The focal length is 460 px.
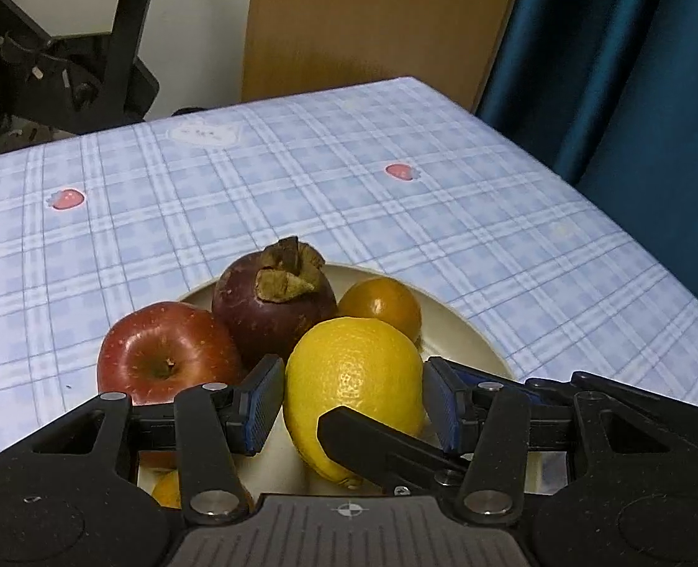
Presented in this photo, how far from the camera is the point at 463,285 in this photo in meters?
0.291

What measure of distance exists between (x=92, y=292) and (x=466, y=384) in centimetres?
21.0

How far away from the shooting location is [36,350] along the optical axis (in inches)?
7.87

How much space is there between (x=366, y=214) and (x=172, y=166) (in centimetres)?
15.0

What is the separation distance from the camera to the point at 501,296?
0.289 metres

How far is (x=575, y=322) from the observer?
0.929 ft

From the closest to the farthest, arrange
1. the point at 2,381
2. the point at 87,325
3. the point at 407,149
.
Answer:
the point at 2,381 → the point at 87,325 → the point at 407,149

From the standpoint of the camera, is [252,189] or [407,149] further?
[407,149]

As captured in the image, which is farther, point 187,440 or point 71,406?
point 71,406

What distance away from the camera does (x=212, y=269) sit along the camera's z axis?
262mm

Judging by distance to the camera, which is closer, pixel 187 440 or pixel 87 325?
pixel 187 440

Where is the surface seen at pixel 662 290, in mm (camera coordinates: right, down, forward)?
(264, 10, 327)

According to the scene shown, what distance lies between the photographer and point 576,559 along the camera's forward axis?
0.047 meters

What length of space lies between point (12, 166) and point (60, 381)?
0.213 metres

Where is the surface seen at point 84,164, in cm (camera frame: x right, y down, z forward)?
(-20.5, -8.9, 30.6)

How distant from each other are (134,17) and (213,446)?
89.2 centimetres

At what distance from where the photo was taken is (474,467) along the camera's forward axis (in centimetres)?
7.1

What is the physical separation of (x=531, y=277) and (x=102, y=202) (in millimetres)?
302

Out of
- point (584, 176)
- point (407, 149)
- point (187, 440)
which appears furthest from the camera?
point (584, 176)

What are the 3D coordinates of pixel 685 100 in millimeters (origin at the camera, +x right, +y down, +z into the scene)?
(323, -168, 329)

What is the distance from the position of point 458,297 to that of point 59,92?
90.4cm

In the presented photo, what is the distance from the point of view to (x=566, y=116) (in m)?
0.504

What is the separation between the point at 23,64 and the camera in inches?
21.91
